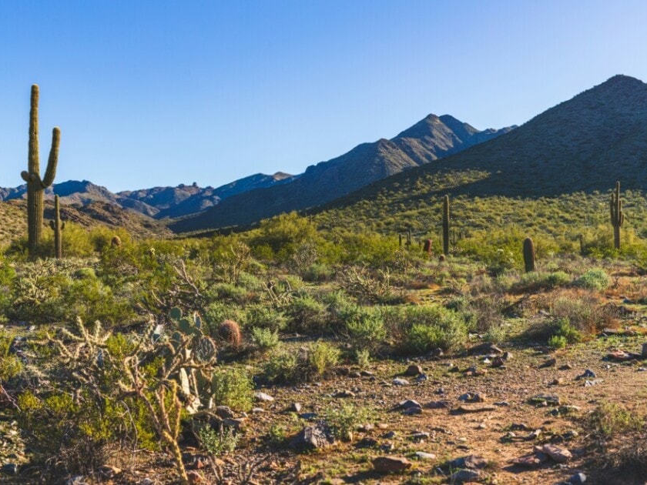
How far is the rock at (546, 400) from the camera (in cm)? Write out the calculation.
Edges: (527, 400), (560, 399)
Physical size ≈ 36.2 cm
Size in pixels = √((560 − 527)² + (400 − 399)²) = 33 px
Focal length ≈ 550 px
Distance = focal length × physical size / size in pixels = 550 × 36.2 / 33 = 603.3 cm
